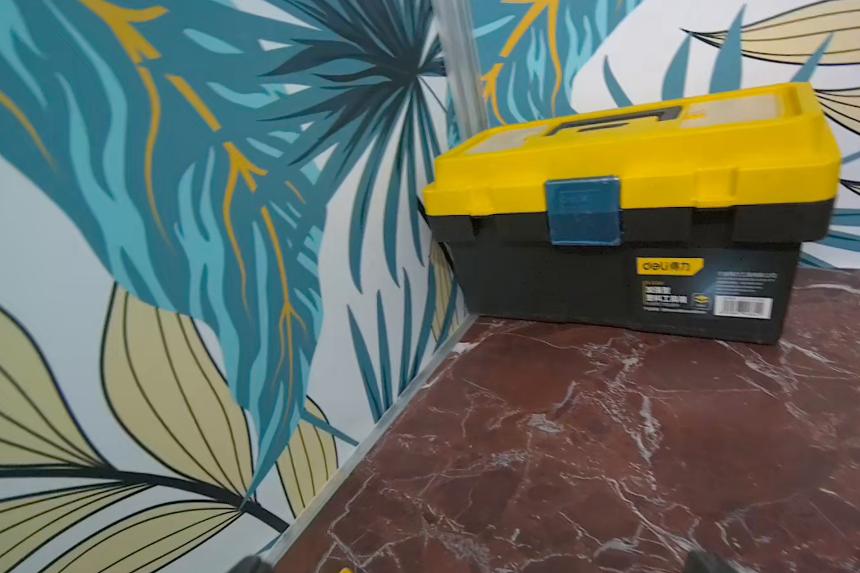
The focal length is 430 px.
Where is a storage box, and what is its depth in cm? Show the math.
Location: (633, 218)
Endpoints: (453, 260), (832, 205)
Size in the image = √((832 - 453)² + (260 - 205)²) = 383 px
Real size ≈ 33.6 cm
Depth = focal length · real size / size in the image = 430 · 33.6 / 383 = 37.7 cm
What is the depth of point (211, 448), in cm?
32.9
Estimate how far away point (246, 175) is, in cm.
33.0
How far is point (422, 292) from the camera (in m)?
0.543
